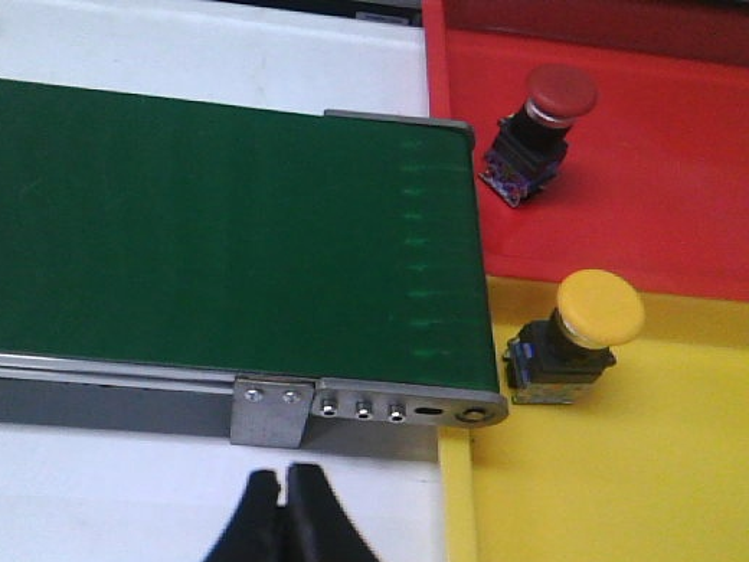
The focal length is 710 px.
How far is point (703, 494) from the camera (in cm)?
34.8
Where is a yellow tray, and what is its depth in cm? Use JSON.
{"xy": [598, 512], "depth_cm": 33.8}
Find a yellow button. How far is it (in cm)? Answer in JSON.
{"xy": [601, 309], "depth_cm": 30.5}
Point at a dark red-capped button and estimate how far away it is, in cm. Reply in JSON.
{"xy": [563, 90], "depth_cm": 37.3}
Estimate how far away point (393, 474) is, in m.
0.340
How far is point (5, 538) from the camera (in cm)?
30.9
